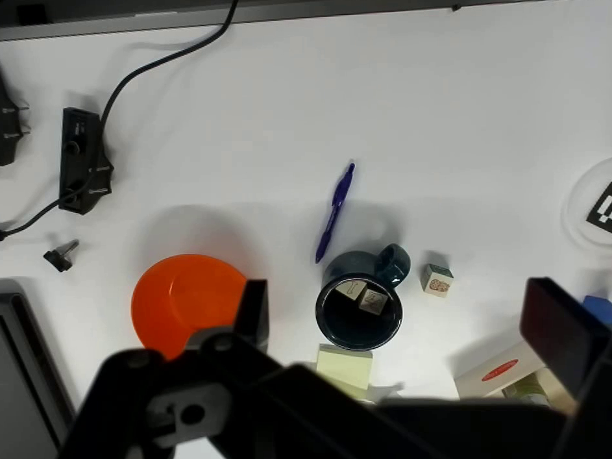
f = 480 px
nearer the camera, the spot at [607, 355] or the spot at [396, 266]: The spot at [607, 355]
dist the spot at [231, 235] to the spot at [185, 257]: 0.071 metres
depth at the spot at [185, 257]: 0.608 metres
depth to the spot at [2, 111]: 0.584 metres
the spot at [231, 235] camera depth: 0.648 metres
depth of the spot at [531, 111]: 0.561 metres
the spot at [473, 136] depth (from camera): 0.577 metres
